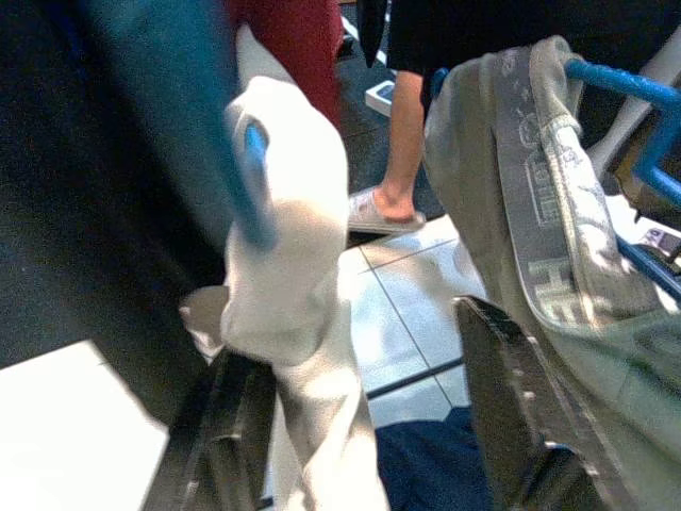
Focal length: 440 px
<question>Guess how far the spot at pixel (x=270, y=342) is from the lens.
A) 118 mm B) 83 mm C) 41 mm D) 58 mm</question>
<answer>B) 83 mm</answer>
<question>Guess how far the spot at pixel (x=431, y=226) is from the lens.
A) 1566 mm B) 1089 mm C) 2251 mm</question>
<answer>B) 1089 mm</answer>
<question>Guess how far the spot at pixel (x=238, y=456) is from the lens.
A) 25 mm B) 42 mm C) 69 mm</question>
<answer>C) 69 mm</answer>
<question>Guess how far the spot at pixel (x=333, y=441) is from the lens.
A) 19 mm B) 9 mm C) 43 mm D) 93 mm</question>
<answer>D) 93 mm</answer>
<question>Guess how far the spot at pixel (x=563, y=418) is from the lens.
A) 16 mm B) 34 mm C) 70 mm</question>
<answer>C) 70 mm</answer>
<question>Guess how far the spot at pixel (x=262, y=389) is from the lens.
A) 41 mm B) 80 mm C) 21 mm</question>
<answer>B) 80 mm</answer>
